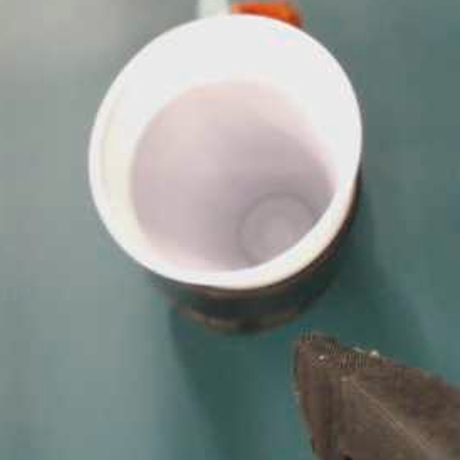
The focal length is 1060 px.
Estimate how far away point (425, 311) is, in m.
0.363
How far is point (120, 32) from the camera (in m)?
0.399
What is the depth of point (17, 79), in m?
0.399
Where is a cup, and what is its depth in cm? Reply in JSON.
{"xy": [227, 136], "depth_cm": 32.6}
